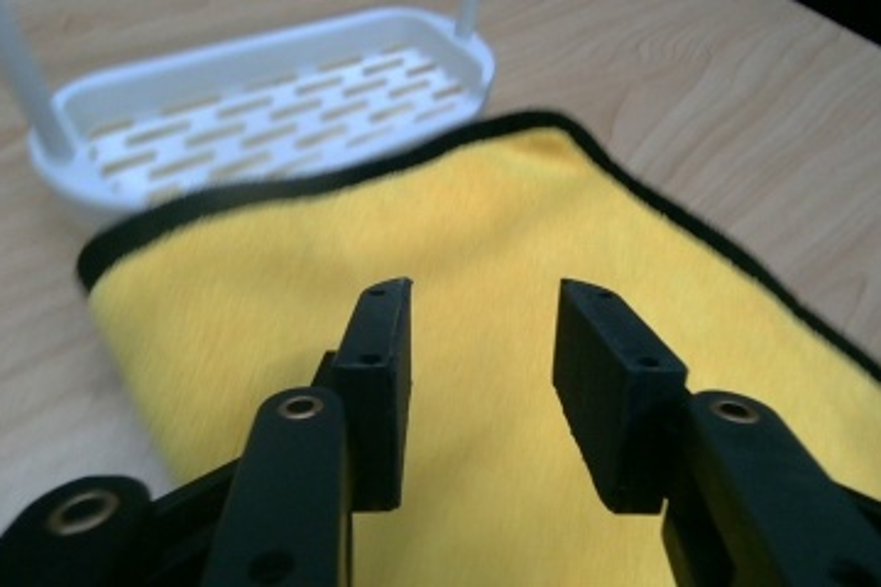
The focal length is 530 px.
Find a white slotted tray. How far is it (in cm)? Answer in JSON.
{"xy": [289, 103], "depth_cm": 20.1}
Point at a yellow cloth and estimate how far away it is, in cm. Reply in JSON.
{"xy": [495, 214], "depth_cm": 18.8}
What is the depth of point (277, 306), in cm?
13.6
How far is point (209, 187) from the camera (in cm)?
15.2
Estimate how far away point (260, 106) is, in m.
0.20
